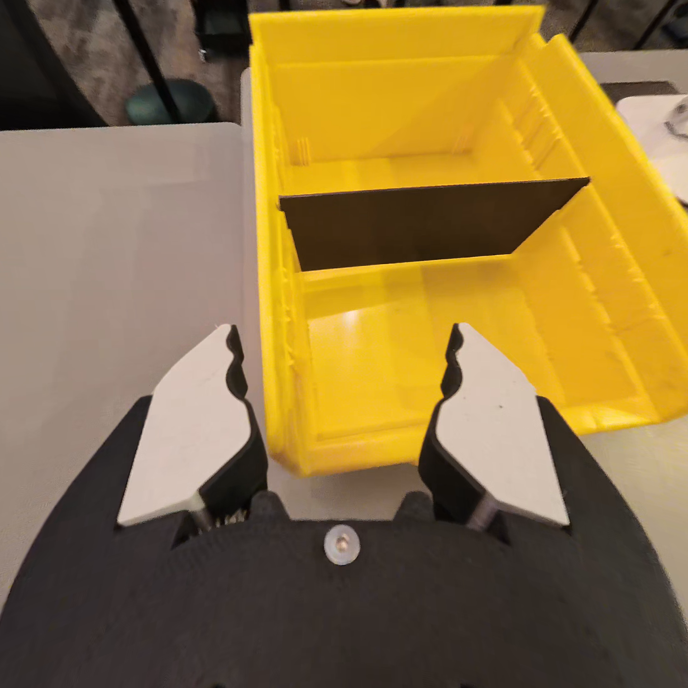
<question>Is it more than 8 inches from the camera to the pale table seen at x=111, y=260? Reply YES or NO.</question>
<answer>YES</answer>
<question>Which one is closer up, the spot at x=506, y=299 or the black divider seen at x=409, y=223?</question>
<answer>the black divider seen at x=409, y=223</answer>
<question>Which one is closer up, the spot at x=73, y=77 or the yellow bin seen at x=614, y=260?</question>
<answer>the yellow bin seen at x=614, y=260</answer>
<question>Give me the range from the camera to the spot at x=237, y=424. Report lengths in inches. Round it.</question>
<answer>3 inches</answer>
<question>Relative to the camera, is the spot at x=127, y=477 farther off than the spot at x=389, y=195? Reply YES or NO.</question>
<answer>NO</answer>
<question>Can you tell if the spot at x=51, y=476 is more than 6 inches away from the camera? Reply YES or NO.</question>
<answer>YES</answer>
